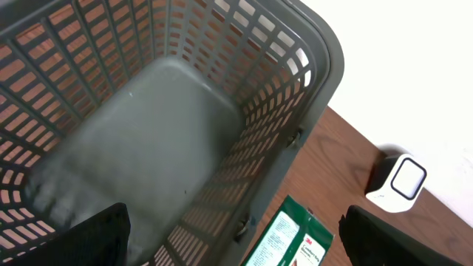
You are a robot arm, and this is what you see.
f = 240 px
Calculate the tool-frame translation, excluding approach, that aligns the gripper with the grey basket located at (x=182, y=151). 10.7 cm to the left, 16.5 cm down.
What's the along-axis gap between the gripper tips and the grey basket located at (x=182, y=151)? 33.3 cm.
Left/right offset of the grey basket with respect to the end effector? 10.7 cm to the left.
